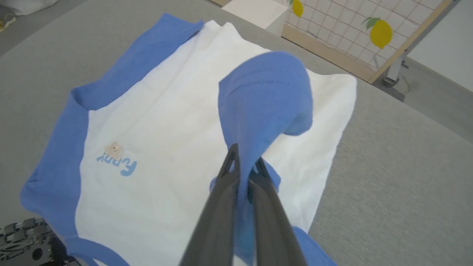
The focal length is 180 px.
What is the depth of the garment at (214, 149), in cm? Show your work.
Physical size ≈ 39.7 cm
Edge pixels: (53, 130), (331, 164)
Size in pixels = √((331 - 53)² + (164 - 130)²) = 280 px
Depth = focal length · physical size / size in pixels = 180 · 39.7 / 280 = 25.5 cm
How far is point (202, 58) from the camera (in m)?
0.312
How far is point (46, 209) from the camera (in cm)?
21.3
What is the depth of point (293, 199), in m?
0.227
